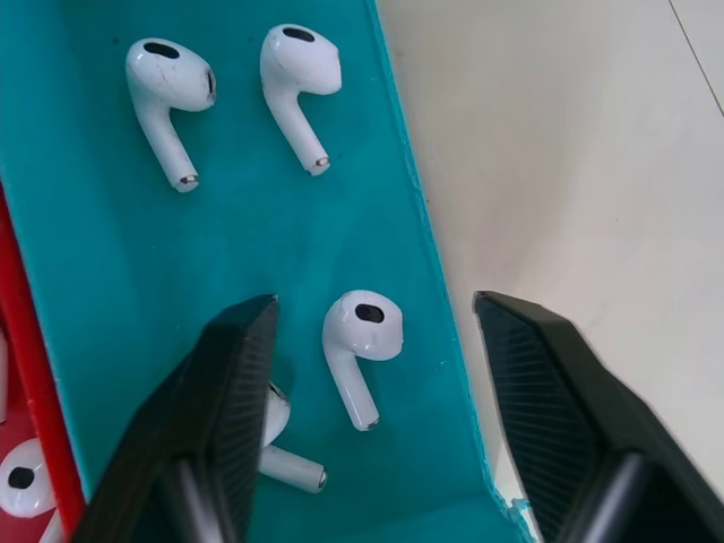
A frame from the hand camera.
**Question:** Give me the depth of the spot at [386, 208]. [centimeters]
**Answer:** 13.3 centimeters.

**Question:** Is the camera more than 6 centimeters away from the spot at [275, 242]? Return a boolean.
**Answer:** True

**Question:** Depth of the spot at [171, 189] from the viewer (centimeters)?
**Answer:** 12.4 centimeters.

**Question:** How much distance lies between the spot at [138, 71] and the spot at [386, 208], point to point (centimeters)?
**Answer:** 7.3 centimeters.

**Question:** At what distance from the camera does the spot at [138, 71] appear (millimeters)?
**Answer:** 106 millimeters.

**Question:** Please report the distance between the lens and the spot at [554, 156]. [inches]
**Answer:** 5.8 inches.

